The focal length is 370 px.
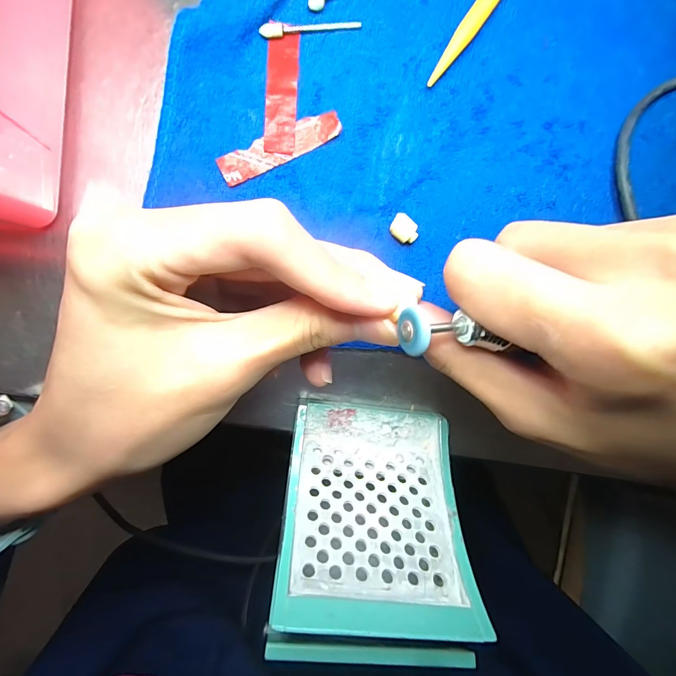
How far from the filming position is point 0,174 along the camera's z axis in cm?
12.7

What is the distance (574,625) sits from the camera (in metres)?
0.21

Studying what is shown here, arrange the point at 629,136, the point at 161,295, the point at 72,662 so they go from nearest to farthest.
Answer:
1. the point at 161,295
2. the point at 629,136
3. the point at 72,662

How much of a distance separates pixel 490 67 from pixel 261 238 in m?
0.16

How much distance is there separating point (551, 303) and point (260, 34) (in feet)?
0.57

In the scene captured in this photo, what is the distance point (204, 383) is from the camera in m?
0.11

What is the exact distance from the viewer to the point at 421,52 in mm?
174

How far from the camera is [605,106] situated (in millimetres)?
184

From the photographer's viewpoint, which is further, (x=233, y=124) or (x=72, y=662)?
(x=72, y=662)

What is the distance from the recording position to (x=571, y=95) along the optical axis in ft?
0.60

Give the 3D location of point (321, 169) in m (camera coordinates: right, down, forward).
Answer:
(-0.008, -0.080, 0.174)

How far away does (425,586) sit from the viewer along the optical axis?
13.6 cm

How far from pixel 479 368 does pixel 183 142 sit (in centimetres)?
16.1

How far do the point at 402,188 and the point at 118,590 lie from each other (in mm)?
349

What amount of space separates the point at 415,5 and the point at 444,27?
17 millimetres

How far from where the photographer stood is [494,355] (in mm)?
117

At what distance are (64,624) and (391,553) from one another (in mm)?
263

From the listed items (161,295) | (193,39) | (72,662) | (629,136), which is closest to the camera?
(161,295)

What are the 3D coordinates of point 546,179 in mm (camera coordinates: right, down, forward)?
(104, -79, 183)

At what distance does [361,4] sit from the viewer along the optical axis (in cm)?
17.1

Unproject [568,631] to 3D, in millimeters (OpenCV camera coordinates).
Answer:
(133, 169, 211)

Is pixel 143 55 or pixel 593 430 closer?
pixel 593 430
